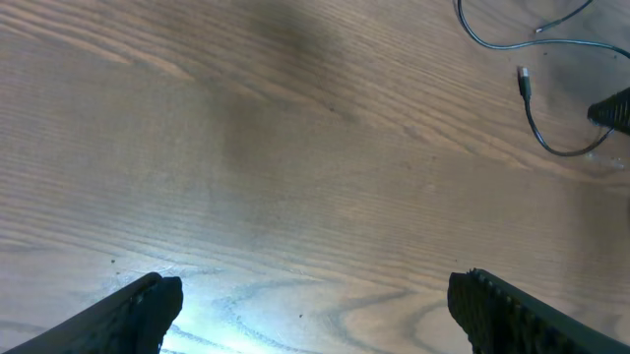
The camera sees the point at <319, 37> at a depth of 36.7 cm.
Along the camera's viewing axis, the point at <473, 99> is 42.2 cm out.
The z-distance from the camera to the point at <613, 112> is 35.1 cm.
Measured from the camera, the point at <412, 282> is 37.4 cm away.
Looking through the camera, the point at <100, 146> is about 29.6 cm away.
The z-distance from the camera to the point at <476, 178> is 41.3 cm.
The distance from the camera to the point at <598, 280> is 45.8 cm.
